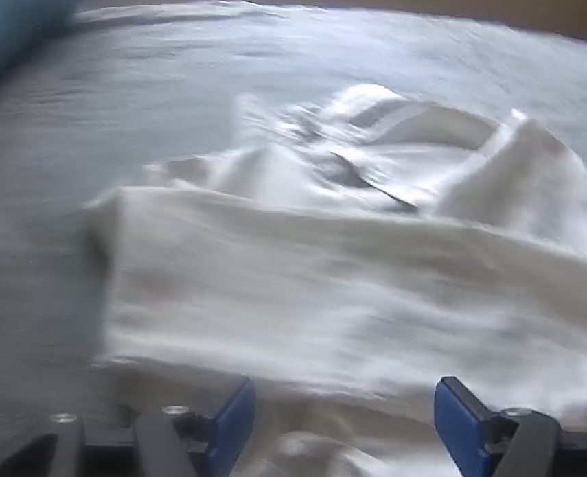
range to the spot at column 132, row 55 = 64.6 centimeters
range to the spot at column 441, row 37 = 82.2 centimeters
range to the spot at column 9, row 306 = 27.7 centimeters
range to the spot at column 292, row 42 = 71.6 centimeters
range to the spot at column 51, row 226 = 34.2 centimeters
